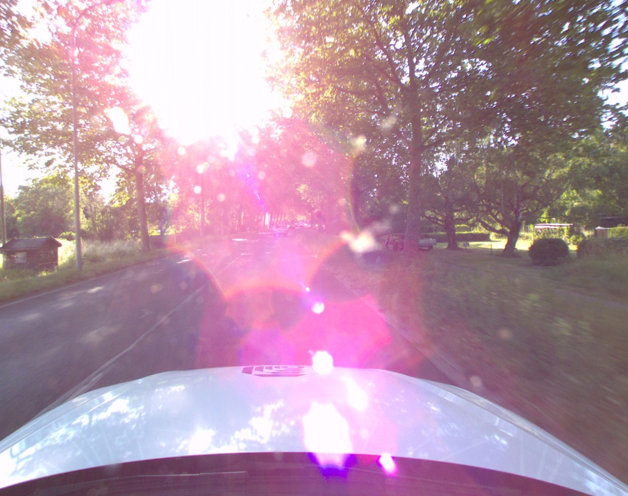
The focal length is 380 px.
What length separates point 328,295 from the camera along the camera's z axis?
854cm

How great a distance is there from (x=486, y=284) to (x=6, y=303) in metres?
9.11

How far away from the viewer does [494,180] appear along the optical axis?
2560 centimetres

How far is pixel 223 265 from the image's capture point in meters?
14.7

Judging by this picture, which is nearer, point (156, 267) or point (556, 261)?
point (156, 267)

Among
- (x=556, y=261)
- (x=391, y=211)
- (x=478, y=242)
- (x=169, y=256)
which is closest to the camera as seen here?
(x=169, y=256)

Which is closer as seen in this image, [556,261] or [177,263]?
[177,263]

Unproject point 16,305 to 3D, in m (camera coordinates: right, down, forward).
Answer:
(-6.02, 1.16, 7.06)

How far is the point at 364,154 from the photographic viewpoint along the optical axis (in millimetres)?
23312

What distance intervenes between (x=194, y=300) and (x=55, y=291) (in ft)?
13.2

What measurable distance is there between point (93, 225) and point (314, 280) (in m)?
46.9

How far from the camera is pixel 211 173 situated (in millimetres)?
31815

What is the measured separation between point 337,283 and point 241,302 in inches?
124

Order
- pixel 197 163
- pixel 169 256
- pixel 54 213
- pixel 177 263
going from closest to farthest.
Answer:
pixel 177 263, pixel 169 256, pixel 197 163, pixel 54 213

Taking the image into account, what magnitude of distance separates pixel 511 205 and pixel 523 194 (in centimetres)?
154

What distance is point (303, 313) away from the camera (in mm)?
6786

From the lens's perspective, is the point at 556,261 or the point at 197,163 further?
the point at 197,163

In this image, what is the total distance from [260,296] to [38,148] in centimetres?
1679

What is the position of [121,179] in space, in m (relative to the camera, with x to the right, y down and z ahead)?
(-12.64, -4.39, 23.15)

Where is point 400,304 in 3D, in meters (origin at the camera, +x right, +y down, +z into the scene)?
(1.43, 0.95, 6.88)

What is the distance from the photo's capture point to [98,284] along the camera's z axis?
9.81m

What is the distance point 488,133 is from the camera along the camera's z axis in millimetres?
10938

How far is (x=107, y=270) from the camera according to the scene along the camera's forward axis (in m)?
12.1
